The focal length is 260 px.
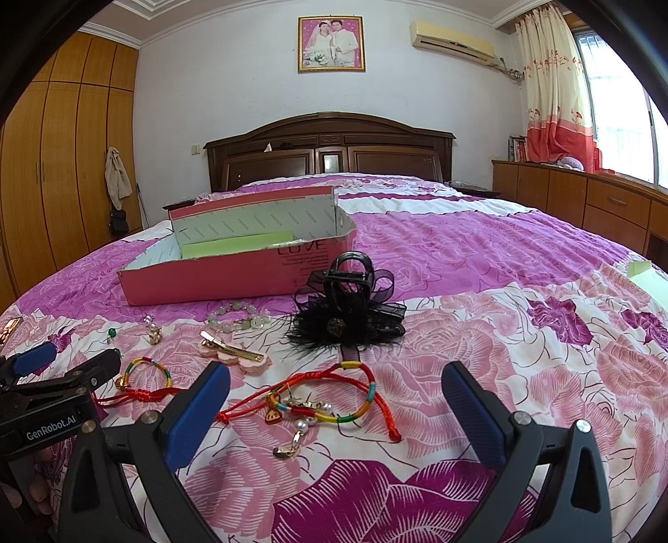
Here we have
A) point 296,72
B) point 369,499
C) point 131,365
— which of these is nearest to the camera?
point 369,499

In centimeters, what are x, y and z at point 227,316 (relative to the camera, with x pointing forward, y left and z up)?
(21.8, 9.7, -4.0)

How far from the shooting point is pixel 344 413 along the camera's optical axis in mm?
117

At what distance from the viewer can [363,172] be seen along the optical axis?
1.84 metres

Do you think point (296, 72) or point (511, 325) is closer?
point (511, 325)

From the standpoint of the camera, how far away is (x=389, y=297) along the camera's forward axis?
0.22 m

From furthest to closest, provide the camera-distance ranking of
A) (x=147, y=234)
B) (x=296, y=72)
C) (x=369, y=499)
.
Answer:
(x=296, y=72) → (x=147, y=234) → (x=369, y=499)

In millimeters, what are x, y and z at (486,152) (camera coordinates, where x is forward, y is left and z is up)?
(1885, -1397, 1126)

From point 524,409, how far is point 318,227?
341 millimetres

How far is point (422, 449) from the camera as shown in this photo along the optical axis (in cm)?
8.6

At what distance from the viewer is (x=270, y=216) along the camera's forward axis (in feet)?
1.21

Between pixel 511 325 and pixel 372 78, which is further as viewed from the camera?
pixel 372 78

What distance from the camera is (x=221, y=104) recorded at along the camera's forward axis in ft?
5.52

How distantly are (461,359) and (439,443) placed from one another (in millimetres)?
63

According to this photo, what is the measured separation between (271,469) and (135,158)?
2.81 metres

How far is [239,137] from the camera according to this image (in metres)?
1.79

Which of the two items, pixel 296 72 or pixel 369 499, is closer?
pixel 369 499

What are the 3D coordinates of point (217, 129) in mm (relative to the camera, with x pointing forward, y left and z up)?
(1772, 975, 1213)

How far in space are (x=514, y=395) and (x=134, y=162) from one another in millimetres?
2880

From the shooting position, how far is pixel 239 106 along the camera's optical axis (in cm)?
170.9

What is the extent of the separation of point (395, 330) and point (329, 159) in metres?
1.90

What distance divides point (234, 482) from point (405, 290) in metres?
0.20

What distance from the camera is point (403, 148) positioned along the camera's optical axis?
5.961 feet
